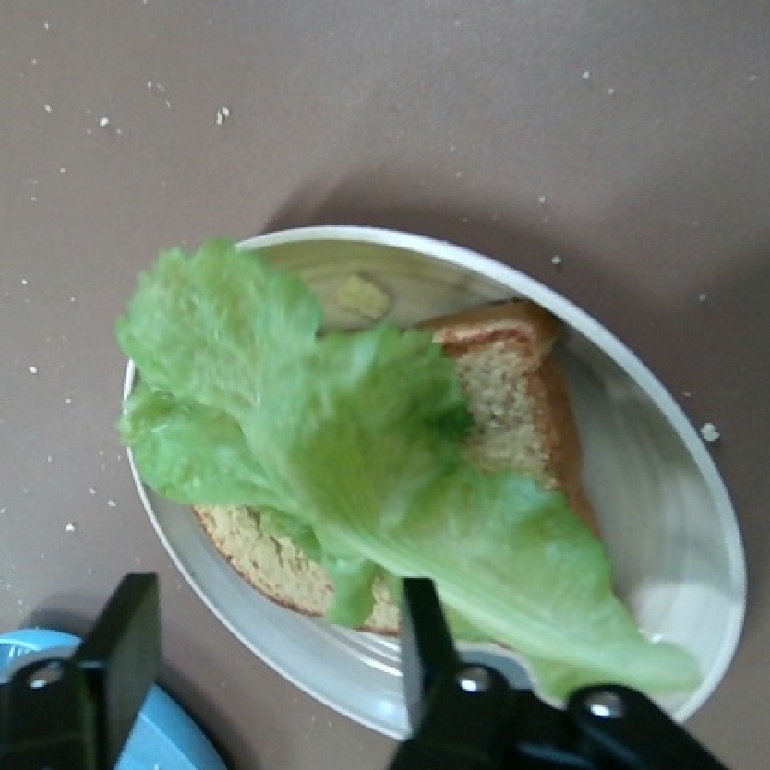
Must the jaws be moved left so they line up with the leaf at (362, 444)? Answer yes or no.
no
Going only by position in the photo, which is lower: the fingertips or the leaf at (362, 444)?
the fingertips
